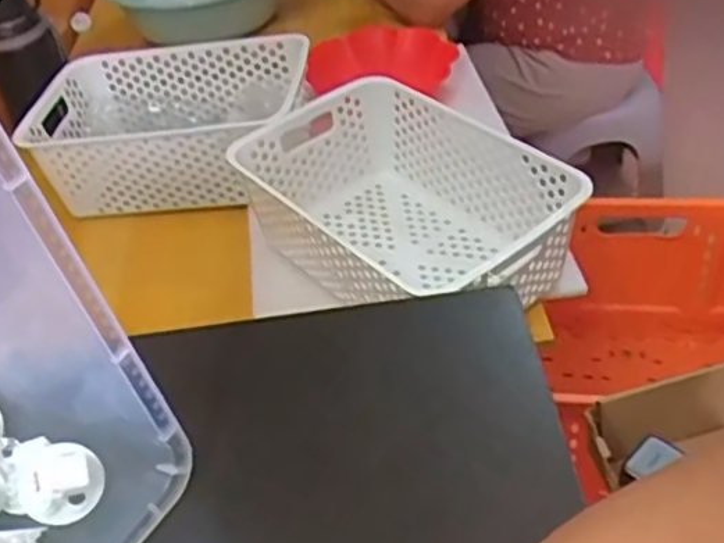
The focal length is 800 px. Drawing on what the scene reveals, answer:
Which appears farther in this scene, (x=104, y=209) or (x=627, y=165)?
(x=627, y=165)

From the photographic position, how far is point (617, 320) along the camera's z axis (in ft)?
4.504

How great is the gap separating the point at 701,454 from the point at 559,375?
41.95 inches

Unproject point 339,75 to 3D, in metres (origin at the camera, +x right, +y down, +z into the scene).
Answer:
(-0.031, -0.276, 1.129)

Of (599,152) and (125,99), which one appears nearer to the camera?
(125,99)

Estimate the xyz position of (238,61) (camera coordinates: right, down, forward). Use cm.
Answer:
(-15.2, -25.8, 99.0)

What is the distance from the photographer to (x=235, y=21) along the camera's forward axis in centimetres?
122.3

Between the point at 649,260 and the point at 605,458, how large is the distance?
0.618 meters

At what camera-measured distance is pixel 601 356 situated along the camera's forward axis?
1367mm

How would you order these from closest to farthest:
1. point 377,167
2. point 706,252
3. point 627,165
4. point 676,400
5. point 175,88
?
point 676,400 → point 377,167 → point 175,88 → point 706,252 → point 627,165

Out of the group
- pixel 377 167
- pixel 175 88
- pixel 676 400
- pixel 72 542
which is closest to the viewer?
pixel 72 542

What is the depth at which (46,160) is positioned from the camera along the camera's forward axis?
2.907 feet

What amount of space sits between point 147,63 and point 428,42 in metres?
0.362

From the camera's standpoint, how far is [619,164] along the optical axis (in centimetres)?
168.8

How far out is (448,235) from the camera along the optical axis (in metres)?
0.825

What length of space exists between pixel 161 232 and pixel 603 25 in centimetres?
80.3

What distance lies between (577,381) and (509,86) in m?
0.505

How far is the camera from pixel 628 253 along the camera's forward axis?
1.265 m

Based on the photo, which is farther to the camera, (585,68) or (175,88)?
(585,68)

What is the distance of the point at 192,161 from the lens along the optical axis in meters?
0.874

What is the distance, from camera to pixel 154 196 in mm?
915

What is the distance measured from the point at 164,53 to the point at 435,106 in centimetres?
37.9

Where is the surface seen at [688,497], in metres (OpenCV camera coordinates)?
(0.105, 0.073, 0.254)
